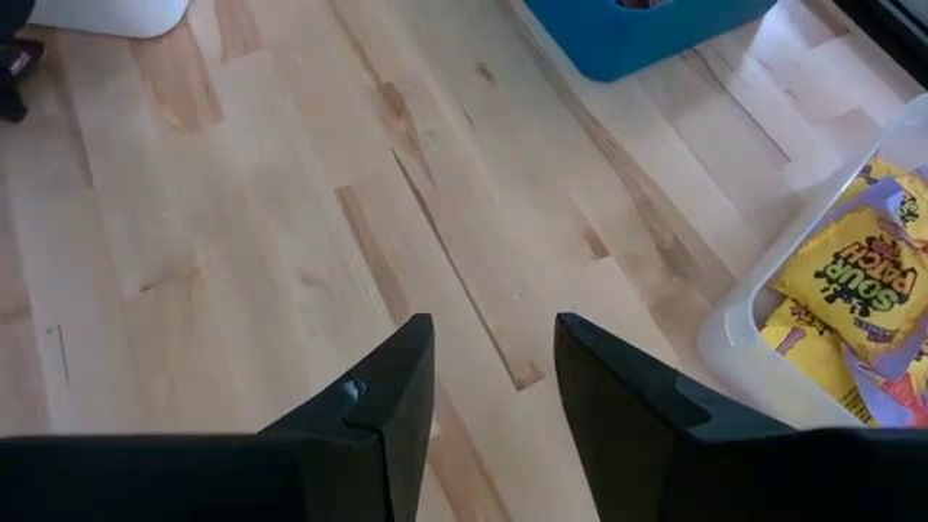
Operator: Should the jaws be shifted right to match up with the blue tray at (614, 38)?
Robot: yep
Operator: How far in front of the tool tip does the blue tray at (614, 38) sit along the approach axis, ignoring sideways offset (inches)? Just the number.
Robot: 8.5
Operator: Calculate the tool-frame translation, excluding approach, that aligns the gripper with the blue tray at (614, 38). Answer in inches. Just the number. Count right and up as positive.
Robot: (3.1, 3.1)
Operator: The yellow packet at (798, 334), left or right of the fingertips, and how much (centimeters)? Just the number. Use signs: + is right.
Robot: 16.7
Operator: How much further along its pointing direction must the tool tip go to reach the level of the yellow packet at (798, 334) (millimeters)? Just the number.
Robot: 123
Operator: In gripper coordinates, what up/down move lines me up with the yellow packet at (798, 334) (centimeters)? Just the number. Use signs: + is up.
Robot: -7.0
